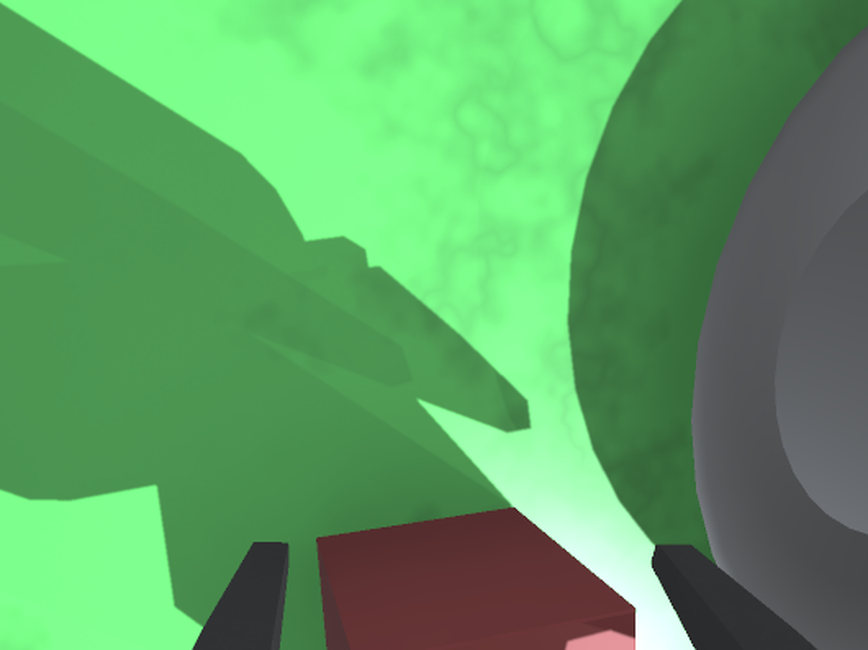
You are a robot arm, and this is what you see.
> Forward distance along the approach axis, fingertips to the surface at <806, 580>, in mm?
About 18 mm
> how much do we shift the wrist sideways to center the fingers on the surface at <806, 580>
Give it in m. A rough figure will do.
Right: 0.09 m
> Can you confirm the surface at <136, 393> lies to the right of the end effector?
No
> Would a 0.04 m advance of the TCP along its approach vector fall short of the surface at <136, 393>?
No
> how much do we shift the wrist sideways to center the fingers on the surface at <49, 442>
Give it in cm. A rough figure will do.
Left: 8 cm
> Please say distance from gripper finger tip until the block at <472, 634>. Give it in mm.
About 25 mm
